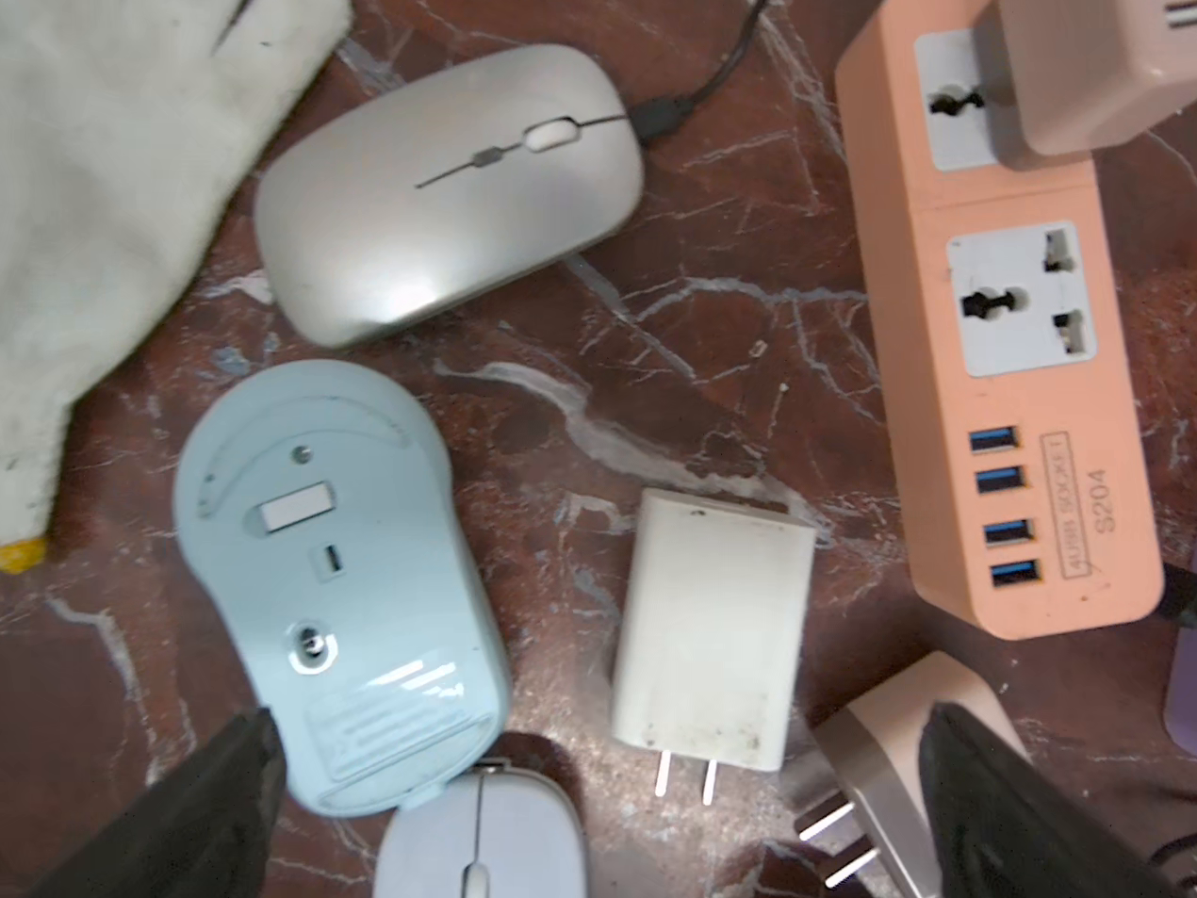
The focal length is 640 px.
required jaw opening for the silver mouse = 0.055 metres
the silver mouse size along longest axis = 0.107 metres
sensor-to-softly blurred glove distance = 0.181 metres
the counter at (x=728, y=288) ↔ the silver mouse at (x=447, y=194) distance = 0.084 metres
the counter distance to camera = 0.191 metres
